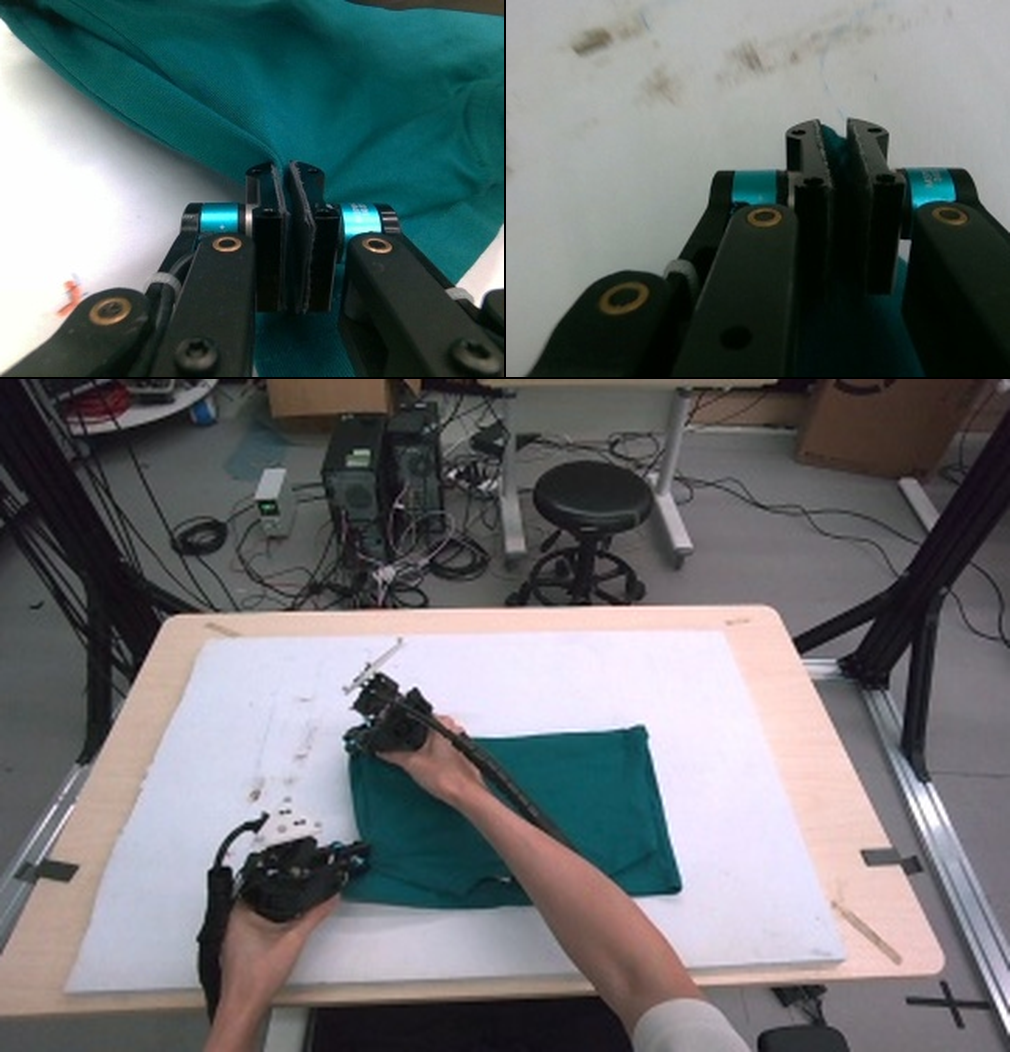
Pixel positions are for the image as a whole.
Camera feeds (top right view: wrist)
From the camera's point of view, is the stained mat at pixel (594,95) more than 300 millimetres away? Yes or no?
no

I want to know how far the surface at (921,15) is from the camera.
~153 millimetres

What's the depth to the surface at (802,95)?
~150 millimetres

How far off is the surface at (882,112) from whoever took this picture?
~141 millimetres

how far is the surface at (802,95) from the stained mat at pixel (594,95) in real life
~84 millimetres

